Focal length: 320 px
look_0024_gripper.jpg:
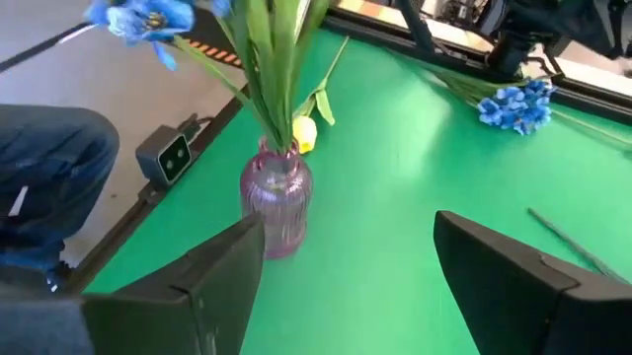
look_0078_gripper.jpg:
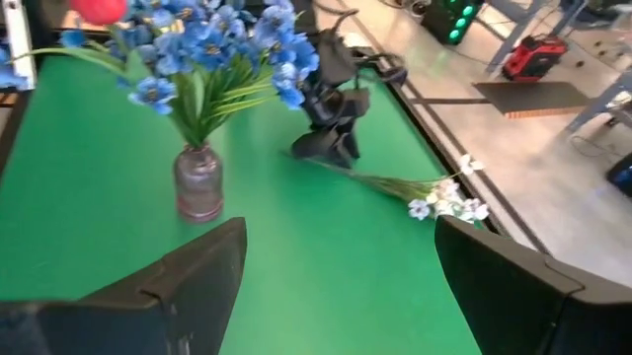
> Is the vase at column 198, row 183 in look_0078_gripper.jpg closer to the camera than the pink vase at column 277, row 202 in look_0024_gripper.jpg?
no
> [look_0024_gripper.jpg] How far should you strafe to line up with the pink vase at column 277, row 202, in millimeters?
left by 39mm
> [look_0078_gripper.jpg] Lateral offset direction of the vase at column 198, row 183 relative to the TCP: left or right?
left
